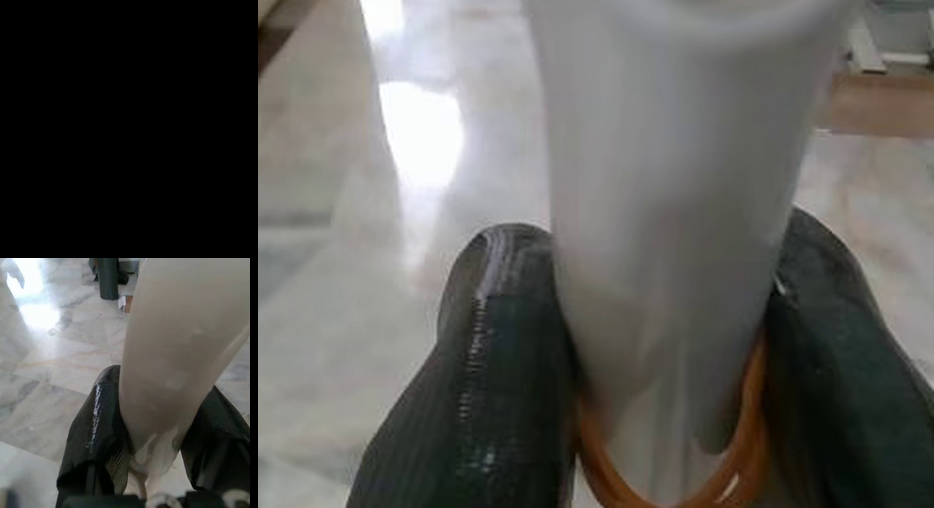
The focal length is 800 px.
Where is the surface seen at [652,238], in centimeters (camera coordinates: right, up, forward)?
(0.5, 0.1, 6.4)

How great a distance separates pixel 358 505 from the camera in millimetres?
61

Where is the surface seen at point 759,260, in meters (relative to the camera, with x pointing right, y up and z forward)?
(0.014, 0.000, 0.068)

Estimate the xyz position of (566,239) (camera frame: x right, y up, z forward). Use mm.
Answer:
(-3, 1, 70)

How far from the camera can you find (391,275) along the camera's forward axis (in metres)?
1.15

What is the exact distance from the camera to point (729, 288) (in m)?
0.07

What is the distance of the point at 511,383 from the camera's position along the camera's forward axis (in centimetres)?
6.5

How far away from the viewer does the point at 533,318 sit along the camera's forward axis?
0.07 meters

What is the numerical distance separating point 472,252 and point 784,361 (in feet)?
0.12

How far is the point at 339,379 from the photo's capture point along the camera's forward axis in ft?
3.30

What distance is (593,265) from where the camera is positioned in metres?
0.07

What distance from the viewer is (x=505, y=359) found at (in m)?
0.07

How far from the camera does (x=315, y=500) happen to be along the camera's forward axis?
88.7 centimetres
